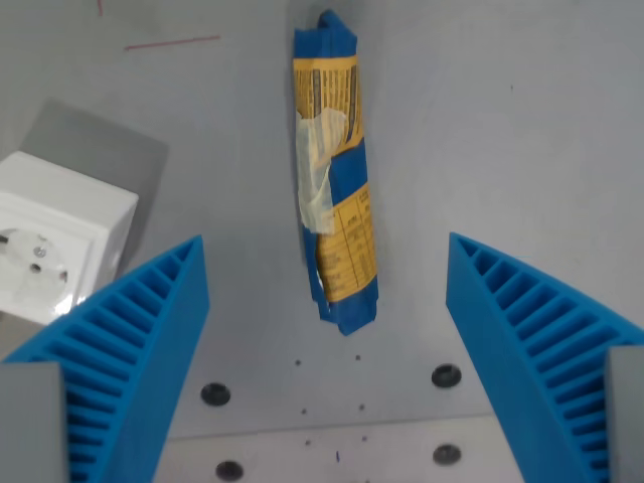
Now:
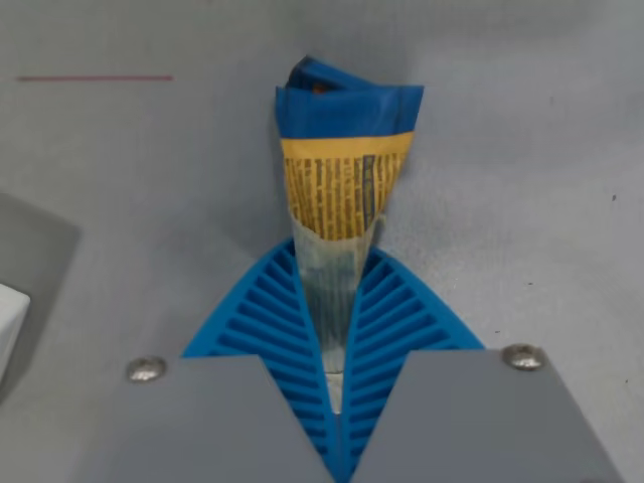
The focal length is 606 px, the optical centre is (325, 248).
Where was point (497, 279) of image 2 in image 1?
[444, 154]
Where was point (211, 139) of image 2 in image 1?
[247, 76]
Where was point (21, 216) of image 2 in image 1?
[130, 140]
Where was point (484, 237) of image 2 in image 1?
[431, 126]
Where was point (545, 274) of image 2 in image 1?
[475, 147]
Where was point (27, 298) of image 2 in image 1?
[136, 196]
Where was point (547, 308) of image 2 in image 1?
[480, 172]
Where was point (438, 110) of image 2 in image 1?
[390, 41]
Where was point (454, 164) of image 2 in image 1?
[405, 77]
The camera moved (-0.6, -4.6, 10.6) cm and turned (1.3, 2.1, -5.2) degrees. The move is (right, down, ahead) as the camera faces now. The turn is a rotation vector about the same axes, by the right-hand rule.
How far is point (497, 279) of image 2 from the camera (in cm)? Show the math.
Same point in image 1: (444, 154)
Lens distortion: small
Without the rotation = (444, 154) rotated by (-1.3, -2.1, 5.2) degrees = (428, 179)
Parallax in y = 179 - 279 = -100 px
Pixels from centre = 179 - 248 = -69 px
Depth = (focal length × move down - pixels from centre × move ahead) / parallax = (606 × (-4.6) - (-69) × 10.6) / (-100) = (-2787.6 - (-731.4)) / (-100) = -2056.2 / (-100) = 20.6 cm
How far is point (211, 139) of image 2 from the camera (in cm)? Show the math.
Same point in image 1: (247, 76)
Lens distortion: small
Without the rotation = (247, 76) rotated by (-1.3, -2.1, 5.2) degrees = (240, 83)
Parallax in y = 83 - 139 = -56 px
Pixels from centre = 83 - 248 = -165 px
Depth = (focal length × move down - pixels from centre × move ahead) / parallax = (606 × (-4.6) - (-165) × 10.6) / (-56) = (-2787.6 - (-1749)) / (-56) = -1038.6 / (-56) = 18.5 cm
